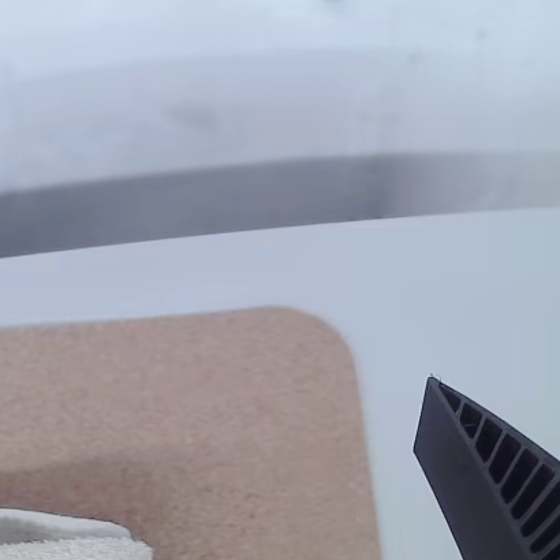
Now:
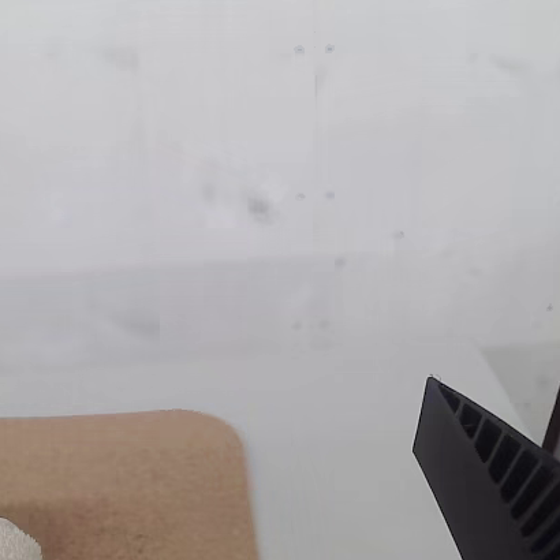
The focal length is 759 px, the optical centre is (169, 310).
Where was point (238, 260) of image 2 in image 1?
[303, 52]
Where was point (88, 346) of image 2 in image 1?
[134, 140]
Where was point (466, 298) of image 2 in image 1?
[542, 103]
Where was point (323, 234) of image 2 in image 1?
[397, 29]
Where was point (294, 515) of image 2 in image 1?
[412, 461]
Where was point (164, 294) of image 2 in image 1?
[220, 86]
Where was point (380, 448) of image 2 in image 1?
[497, 367]
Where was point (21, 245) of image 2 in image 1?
[54, 44]
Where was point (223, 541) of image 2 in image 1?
[340, 500]
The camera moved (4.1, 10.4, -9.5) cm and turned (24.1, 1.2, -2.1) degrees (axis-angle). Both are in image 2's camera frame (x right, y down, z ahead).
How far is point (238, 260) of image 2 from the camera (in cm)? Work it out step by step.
Same point in image 1: (303, 52)
Lens distortion: too large to triangulate
Depth ≈ 77.7 cm
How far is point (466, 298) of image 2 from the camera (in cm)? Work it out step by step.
Same point in image 1: (542, 103)
Lens distortion: too large to triangulate
Depth ≈ 80.0 cm
